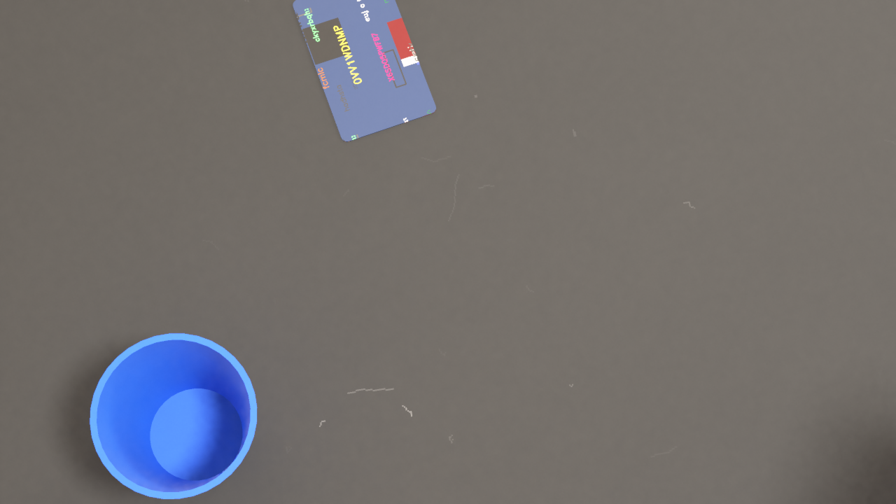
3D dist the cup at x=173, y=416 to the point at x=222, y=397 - 0.027 m
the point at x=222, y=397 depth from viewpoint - 0.734 m
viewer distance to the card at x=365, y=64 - 0.783 m
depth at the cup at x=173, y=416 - 0.731 m
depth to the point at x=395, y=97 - 0.779 m
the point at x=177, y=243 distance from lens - 0.756 m
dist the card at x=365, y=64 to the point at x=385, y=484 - 0.226 m
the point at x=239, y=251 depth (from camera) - 0.756 m
